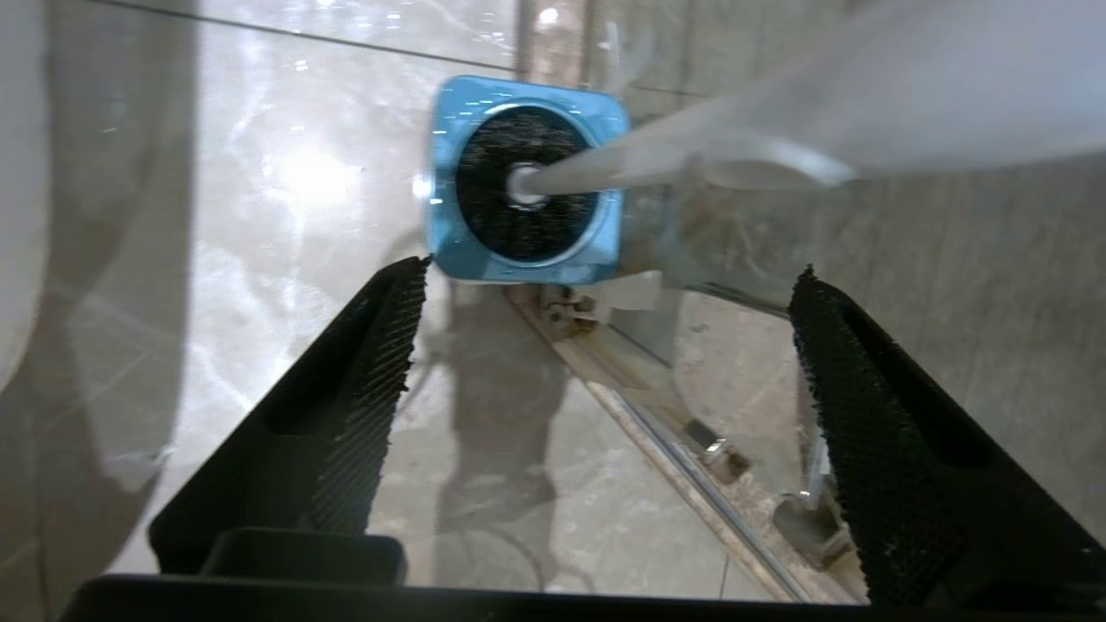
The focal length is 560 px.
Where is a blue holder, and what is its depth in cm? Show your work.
Pixel: (449, 233)
Opposite edges: (518, 284), (531, 84)
Size in the image = √((531 - 518)² + (284 - 84)²) = 200 px
Real size ≈ 10.0 cm
Distance from the camera = focal length × real size / size in the image = 560 × 10.0 / 200 = 28.0 cm
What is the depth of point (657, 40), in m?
0.42
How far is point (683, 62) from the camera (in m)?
0.43
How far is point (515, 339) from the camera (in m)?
0.48
